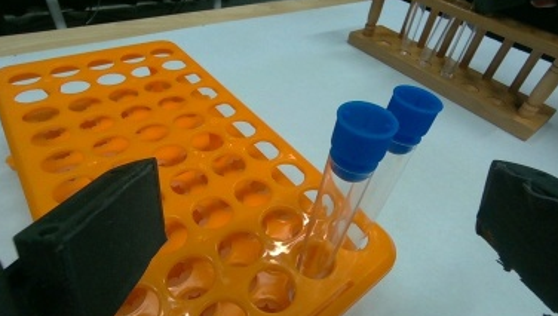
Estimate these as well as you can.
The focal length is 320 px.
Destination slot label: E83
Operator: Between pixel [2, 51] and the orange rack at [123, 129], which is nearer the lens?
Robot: The orange rack at [123, 129]
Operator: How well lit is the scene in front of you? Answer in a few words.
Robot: Fairly well lit, slightly dim background
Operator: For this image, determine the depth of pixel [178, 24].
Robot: Roughly 18.0 inches
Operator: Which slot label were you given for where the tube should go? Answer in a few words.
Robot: Slot E83
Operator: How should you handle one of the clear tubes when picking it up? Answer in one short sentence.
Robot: Grip it gently and keep it upright so it doesn't crack or slip.
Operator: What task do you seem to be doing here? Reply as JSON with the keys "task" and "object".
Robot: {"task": "picking up or placing a tube at a rack", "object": "capped clear tube"}
